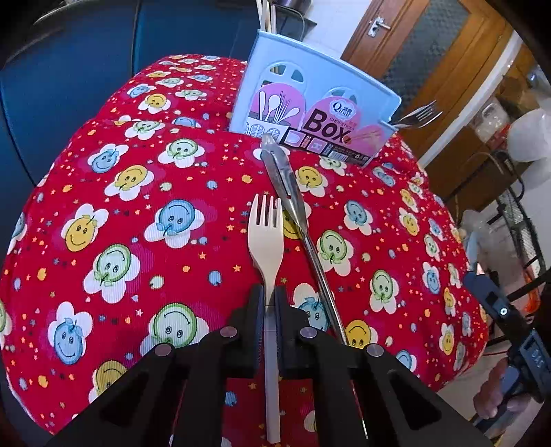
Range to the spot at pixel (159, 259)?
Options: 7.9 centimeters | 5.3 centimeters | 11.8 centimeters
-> 11.8 centimeters
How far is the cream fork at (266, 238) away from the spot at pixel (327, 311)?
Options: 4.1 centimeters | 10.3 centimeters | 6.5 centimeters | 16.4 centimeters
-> 6.5 centimeters
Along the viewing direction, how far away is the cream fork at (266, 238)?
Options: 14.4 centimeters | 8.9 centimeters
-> 14.4 centimeters
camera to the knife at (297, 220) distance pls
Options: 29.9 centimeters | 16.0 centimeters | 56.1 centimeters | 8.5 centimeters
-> 16.0 centimeters
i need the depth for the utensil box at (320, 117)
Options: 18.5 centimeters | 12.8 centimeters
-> 18.5 centimeters
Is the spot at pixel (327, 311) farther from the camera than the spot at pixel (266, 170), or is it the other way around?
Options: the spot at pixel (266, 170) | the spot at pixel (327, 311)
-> the spot at pixel (266, 170)
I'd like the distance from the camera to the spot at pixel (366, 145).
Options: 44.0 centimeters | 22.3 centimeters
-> 22.3 centimeters
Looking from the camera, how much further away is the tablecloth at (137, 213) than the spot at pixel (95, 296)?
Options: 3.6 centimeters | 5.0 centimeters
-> 3.6 centimeters
